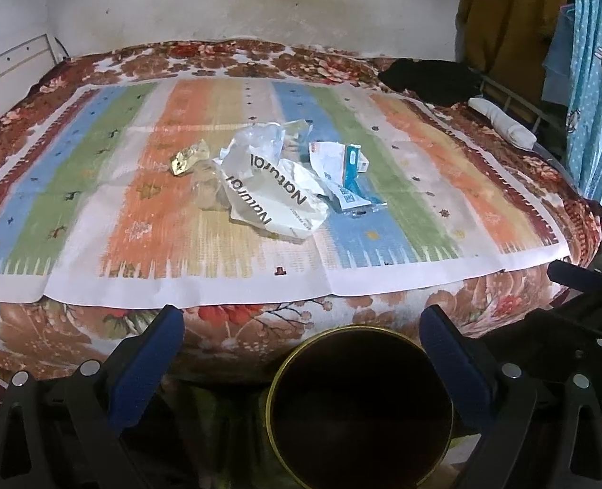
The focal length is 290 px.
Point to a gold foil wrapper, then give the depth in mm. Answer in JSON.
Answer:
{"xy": [189, 157], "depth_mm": 459}

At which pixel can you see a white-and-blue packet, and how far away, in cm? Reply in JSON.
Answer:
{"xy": [347, 167], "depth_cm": 50.5}

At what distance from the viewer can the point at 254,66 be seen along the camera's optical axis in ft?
3.162

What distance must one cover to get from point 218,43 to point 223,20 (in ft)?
0.383

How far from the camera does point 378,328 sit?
38.1 cm

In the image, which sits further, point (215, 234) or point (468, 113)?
point (468, 113)

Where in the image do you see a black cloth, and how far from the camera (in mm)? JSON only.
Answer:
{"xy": [432, 79], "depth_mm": 1122}

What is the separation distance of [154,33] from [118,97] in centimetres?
55.3

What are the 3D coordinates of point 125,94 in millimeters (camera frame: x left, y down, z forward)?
(556, -466, 705)

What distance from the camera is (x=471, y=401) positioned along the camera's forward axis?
6.6 cm

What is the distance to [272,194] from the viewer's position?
35.7 centimetres

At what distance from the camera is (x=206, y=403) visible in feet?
1.578

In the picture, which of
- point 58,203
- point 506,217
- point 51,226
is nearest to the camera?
point 51,226

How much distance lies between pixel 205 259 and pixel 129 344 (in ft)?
0.900

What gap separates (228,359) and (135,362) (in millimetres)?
305

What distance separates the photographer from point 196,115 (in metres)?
0.631

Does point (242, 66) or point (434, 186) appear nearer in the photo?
point (434, 186)

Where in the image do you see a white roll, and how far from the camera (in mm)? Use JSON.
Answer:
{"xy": [506, 122], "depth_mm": 909}

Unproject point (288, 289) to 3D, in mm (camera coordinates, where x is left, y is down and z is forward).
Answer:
(14, 53, 339)

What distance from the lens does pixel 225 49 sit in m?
1.014

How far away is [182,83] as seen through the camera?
783mm

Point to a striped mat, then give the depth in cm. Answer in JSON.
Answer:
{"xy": [74, 200], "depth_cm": 36.6}
